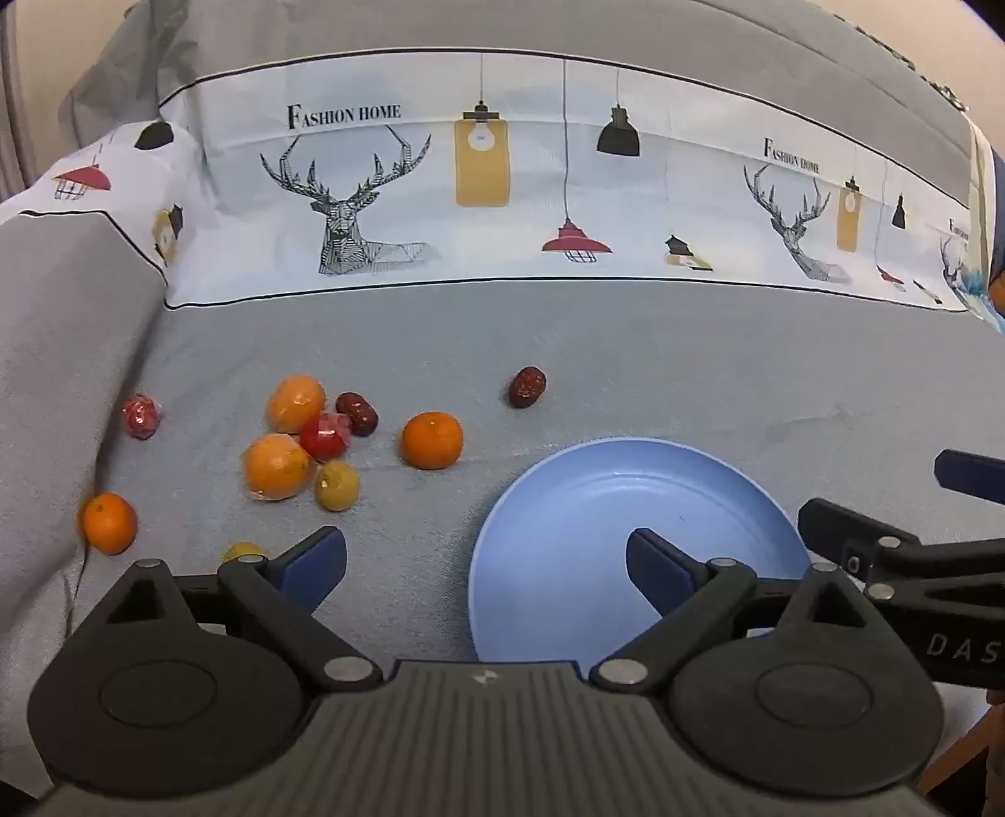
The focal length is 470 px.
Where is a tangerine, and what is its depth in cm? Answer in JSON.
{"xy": [432, 440], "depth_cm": 28.0}
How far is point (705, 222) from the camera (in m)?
0.539
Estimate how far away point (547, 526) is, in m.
0.259
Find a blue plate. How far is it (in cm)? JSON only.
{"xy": [566, 497], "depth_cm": 27.1}
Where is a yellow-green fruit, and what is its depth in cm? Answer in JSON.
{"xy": [338, 484], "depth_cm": 25.5}
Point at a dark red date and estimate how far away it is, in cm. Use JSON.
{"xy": [357, 413], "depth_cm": 29.8}
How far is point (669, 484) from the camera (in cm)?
28.1
